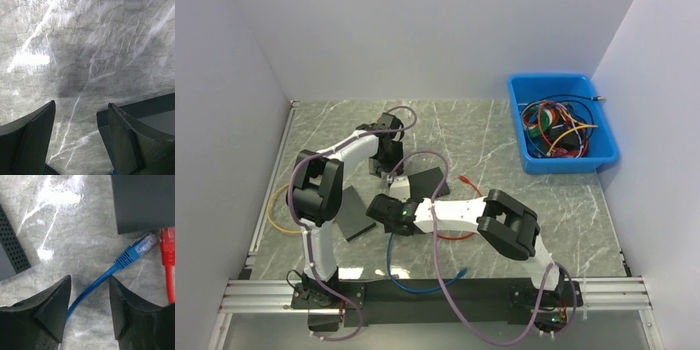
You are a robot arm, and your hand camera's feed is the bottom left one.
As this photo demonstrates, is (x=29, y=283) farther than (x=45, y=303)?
Yes

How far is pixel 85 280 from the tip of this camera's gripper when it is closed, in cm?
0.9

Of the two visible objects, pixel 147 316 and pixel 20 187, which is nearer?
pixel 147 316

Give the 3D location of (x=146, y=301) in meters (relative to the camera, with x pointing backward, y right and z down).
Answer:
(-0.081, 0.034, 0.023)

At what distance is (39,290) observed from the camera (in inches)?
6.69

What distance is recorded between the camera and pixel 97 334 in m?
0.17

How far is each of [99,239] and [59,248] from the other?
0.04 meters

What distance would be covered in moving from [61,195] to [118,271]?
3.71 inches

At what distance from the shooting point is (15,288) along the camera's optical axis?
17.5 centimetres

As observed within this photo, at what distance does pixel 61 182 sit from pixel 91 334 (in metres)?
0.17

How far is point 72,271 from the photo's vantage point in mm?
157

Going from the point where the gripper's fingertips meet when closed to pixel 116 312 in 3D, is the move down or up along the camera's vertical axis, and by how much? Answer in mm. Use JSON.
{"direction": "down", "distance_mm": 17}

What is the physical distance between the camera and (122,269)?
14.7 cm

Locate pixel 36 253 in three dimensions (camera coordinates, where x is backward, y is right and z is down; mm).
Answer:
(-160, -56, -10)

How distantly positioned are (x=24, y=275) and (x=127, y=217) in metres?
0.13

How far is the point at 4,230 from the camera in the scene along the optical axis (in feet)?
0.47

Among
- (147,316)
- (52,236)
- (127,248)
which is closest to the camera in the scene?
(147,316)

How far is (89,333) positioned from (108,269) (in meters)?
0.09

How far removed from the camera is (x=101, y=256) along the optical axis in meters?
0.15

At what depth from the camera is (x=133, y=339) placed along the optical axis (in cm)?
6.3

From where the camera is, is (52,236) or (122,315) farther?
(52,236)

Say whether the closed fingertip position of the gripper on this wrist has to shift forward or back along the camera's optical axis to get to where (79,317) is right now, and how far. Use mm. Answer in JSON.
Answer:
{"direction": "forward", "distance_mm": 20}

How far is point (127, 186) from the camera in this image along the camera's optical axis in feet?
0.35

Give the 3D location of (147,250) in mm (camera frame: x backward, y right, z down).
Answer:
(-138, 59, -12)

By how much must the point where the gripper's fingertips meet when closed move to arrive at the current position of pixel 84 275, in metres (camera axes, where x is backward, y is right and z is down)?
(-0.007, -0.005, -0.003)

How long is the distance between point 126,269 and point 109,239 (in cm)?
3.5

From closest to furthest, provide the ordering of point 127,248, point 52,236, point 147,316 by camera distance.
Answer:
point 147,316, point 127,248, point 52,236
